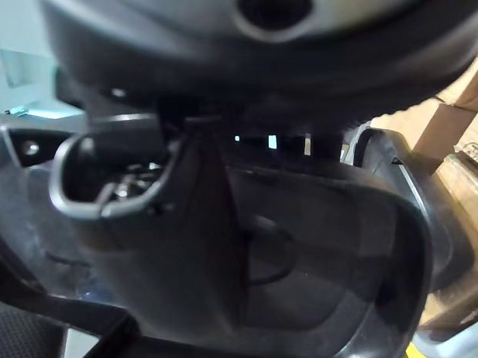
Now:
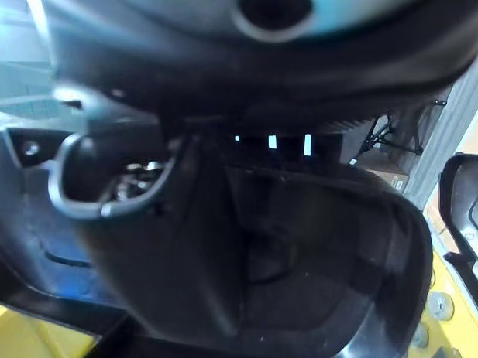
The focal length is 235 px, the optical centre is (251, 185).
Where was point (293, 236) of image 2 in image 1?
moved
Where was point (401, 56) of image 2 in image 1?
on the gripper
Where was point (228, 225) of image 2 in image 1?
on the gripper
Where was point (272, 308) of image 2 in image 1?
moved
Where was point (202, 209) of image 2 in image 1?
on the gripper
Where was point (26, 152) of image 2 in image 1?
moved
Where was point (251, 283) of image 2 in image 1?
on the gripper
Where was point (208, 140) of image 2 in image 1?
on the gripper
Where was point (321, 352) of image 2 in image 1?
on the gripper
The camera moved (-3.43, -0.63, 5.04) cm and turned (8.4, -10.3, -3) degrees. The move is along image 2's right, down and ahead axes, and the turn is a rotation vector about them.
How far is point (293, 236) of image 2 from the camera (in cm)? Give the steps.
In image 1: it moved, so can't triangulate
Estimated depth: about 6.9 cm
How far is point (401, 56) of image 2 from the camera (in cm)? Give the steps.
In image 1: it moves with the camera, so can't triangulate
Estimated depth: about 4.1 cm
